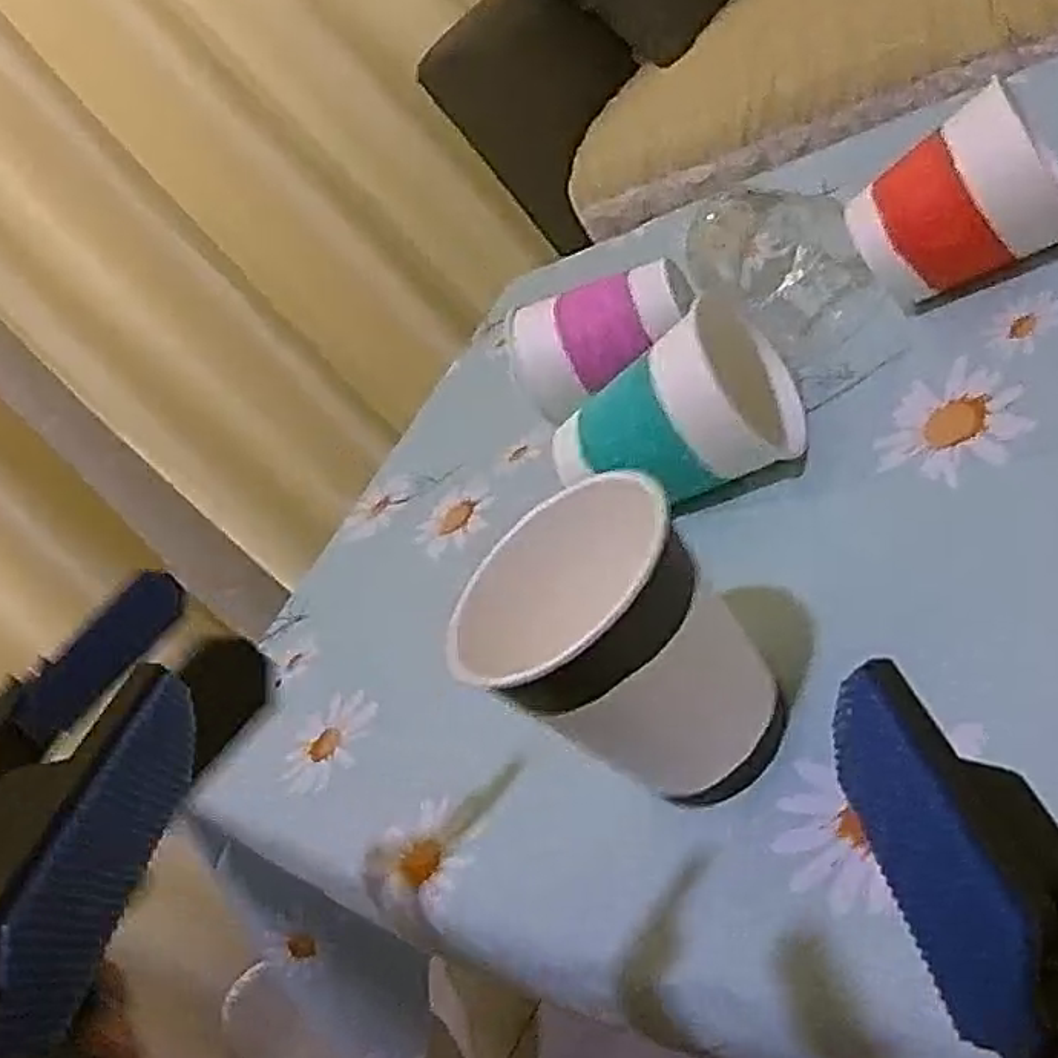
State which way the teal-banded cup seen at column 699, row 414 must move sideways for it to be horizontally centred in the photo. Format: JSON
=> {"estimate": "left"}
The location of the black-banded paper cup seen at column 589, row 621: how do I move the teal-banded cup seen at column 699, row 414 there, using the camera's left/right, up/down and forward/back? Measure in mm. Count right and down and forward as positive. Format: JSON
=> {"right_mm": -50, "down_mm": 57, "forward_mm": -99}
